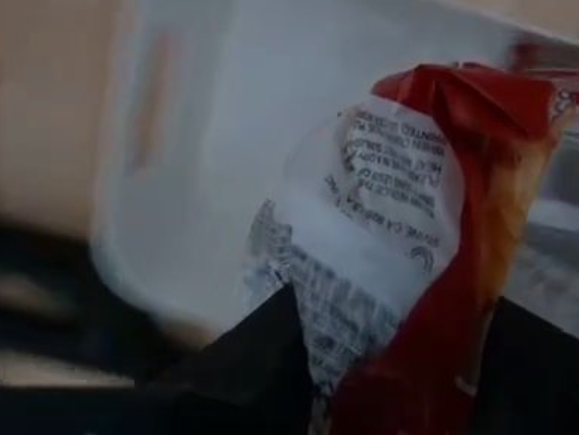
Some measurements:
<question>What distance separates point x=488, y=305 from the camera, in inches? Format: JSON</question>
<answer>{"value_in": 3.1}</answer>
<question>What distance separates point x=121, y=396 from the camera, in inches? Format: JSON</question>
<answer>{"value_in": 1.4}</answer>
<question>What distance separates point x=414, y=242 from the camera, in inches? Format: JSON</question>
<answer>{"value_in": 3.2}</answer>
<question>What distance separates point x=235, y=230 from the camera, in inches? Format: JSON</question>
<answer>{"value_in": 10.7}</answer>
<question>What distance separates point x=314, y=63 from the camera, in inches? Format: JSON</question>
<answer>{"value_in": 9.3}</answer>
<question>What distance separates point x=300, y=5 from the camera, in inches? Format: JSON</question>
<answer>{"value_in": 8.9}</answer>
